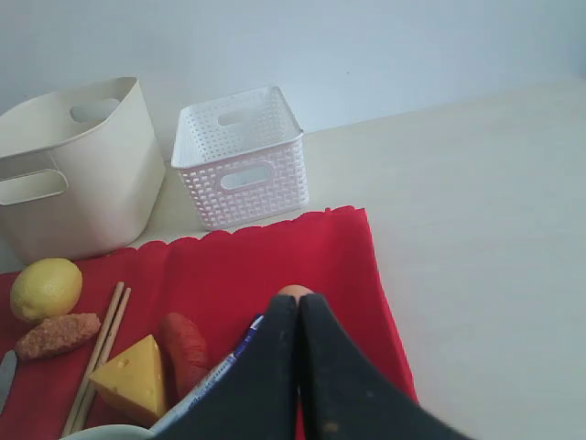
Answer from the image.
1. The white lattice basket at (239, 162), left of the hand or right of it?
Left
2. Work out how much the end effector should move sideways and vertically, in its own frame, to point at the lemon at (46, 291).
22 cm left, then 14 cm down
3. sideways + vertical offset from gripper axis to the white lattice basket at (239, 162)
5 cm left, then 5 cm down
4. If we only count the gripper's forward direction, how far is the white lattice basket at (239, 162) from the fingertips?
35 cm
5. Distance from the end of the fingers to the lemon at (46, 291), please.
37 cm
